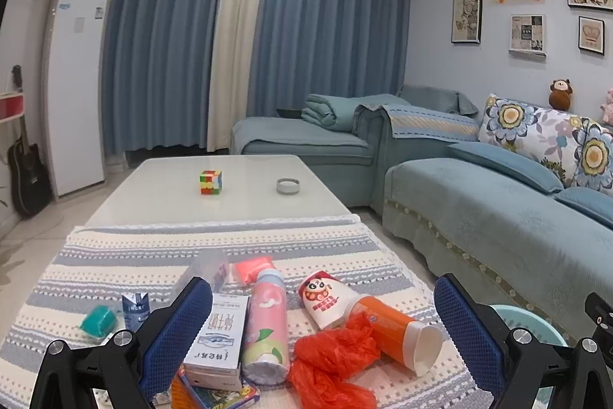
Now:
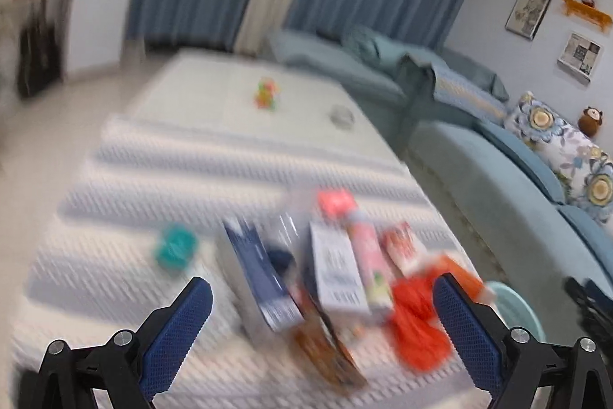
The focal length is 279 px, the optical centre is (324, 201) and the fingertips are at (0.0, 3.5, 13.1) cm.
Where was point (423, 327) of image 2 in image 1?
[329, 383]
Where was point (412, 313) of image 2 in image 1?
[312, 369]
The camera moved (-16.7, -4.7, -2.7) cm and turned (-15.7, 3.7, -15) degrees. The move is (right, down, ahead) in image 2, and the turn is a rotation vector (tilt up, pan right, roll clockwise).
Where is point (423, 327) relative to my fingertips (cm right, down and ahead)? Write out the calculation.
Same point in image 1: (329, 383)
Lens distortion: too large to triangulate
Estimated depth: about 29.8 cm
Right of the camera: about 12.0 cm
Down from the camera: about 15.3 cm
From the fingertips = (right, down, depth) - fingertips = (12.0, 15.3, 29.8) - (0.0, 3.5, 13.1) = (12.0, 11.8, 16.7) cm
Between the fingers? no
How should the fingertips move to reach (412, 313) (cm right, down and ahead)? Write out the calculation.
Same point in image 1: (312, 369)
Lens distortion: too large to triangulate
Estimated depth: about 30.4 cm
Right of the camera: about 10.6 cm
Down from the camera: about 13.5 cm
From the fingertips = (right, down, depth) - fingertips = (10.6, 13.5, 30.4) - (0.0, 3.5, 13.1) = (10.6, 10.0, 17.3) cm
Between the fingers? no
